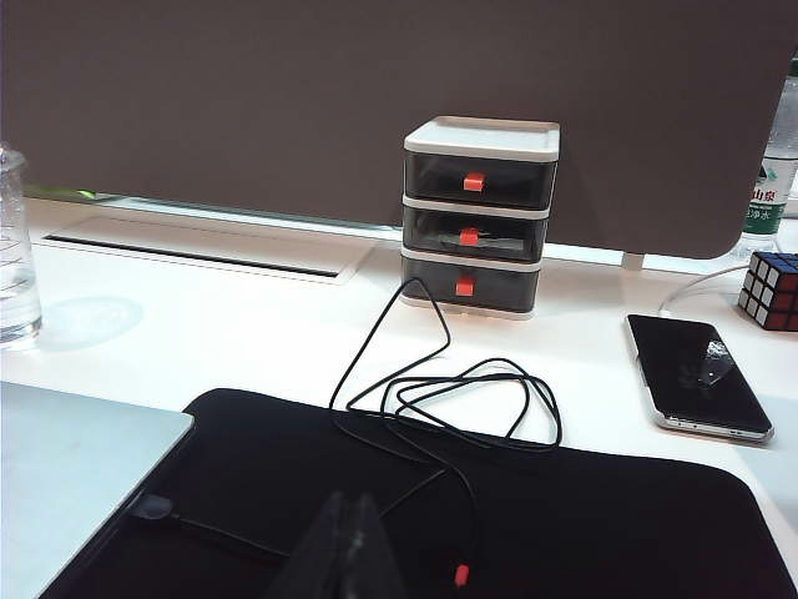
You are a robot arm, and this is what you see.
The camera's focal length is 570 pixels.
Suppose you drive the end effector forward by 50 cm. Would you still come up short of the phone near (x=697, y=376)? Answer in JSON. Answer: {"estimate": false}
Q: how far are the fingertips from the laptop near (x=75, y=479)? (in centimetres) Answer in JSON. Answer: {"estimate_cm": 26.8}
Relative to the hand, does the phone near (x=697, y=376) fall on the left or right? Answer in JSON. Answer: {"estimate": "right"}
